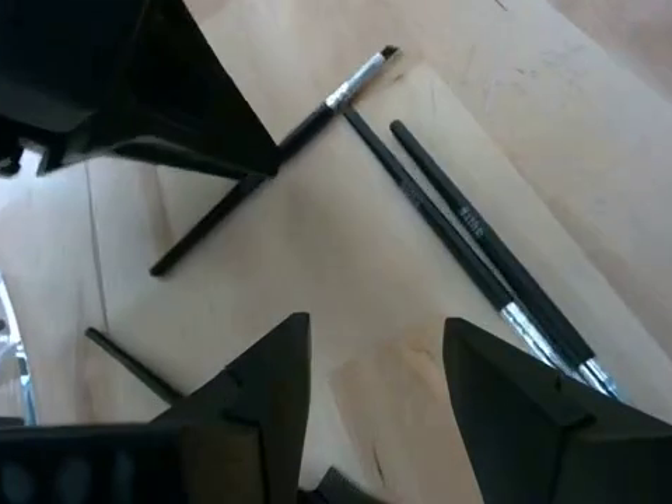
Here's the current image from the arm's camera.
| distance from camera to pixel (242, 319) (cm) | 17 |
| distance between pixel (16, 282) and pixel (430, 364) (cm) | 23 |
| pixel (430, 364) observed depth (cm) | 14 |
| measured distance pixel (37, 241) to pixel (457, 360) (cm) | 25 |
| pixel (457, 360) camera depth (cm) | 9 |
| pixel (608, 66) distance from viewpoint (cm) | 15 |
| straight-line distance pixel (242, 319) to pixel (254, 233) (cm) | 4 |
